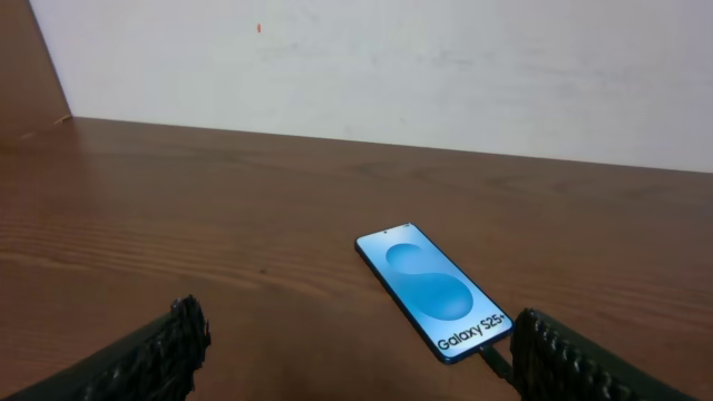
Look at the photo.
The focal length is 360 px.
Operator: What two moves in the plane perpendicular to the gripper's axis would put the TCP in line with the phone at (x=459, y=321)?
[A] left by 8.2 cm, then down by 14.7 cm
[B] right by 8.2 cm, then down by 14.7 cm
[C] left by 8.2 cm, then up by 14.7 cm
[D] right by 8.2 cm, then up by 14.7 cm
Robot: [B] right by 8.2 cm, then down by 14.7 cm
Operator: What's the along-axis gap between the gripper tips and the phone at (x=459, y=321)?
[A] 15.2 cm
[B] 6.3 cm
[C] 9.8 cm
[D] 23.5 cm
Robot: [A] 15.2 cm
